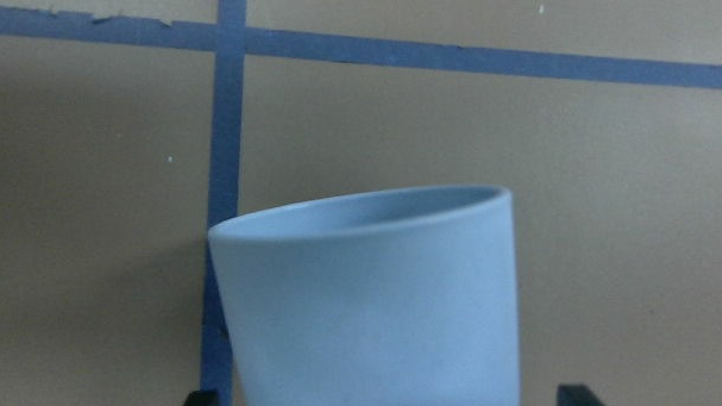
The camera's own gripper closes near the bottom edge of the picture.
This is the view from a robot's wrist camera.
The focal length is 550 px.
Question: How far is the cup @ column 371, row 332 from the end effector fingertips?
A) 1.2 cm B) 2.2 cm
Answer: B) 2.2 cm

